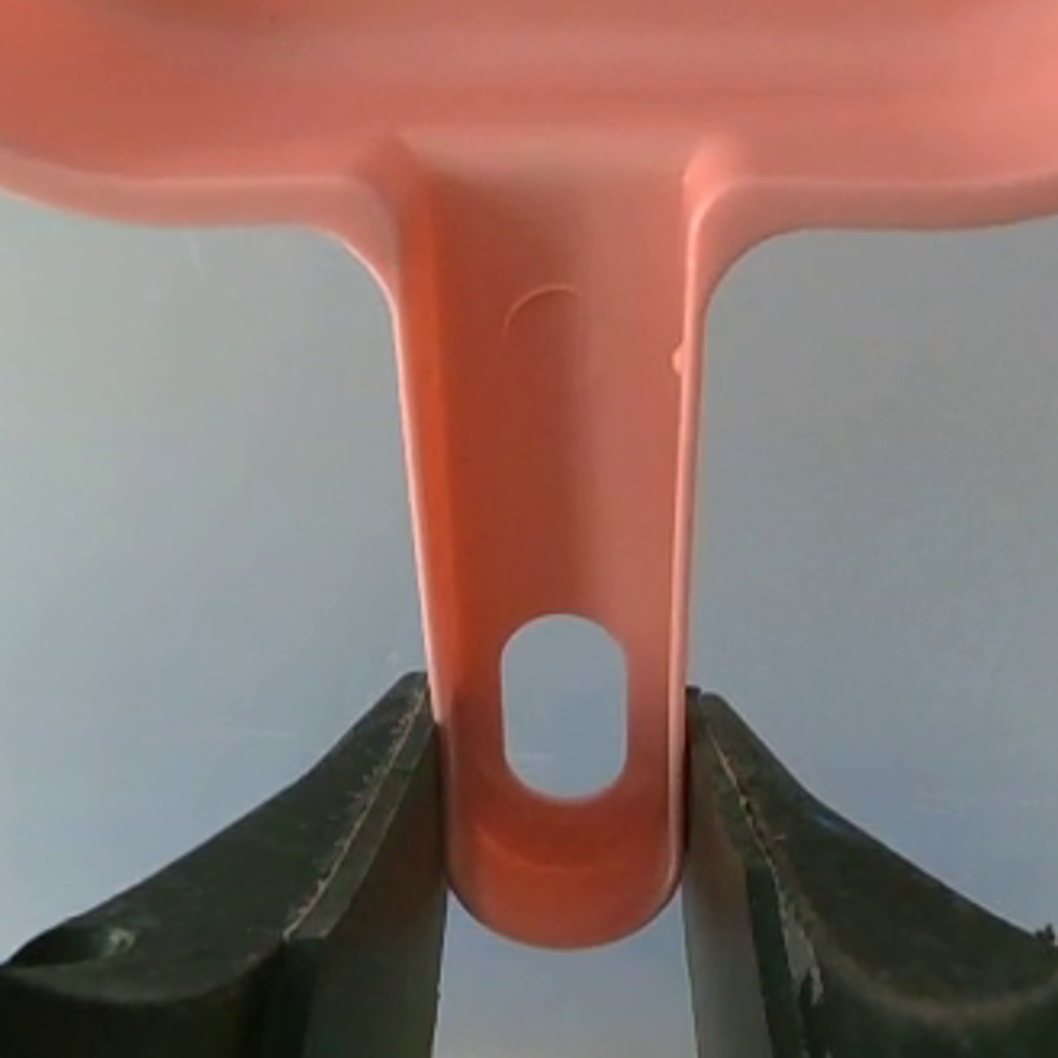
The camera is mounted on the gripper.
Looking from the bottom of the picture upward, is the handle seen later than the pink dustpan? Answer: no
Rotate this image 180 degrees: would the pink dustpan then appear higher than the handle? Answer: no
